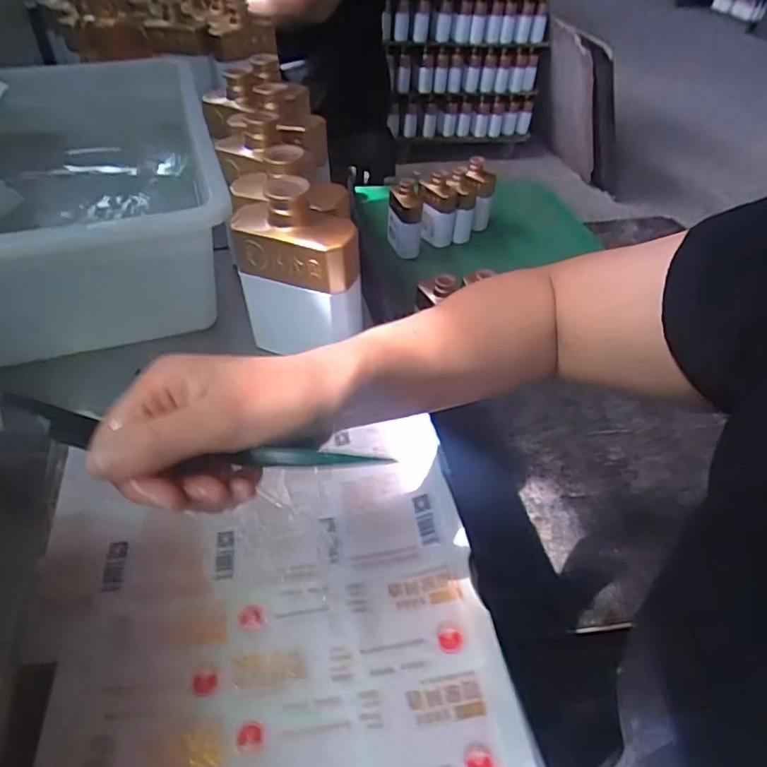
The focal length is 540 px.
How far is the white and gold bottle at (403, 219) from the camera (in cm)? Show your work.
Edge pixels: (406, 178), (403, 259)
Actual span ≈ 20.2 cm
Span in pixels = √((406 - 403)² + (259 - 178)²) = 81 px
Distance = focal length · actual span / span in pixels = 540 · 20.2 / 81 = 134.7 cm
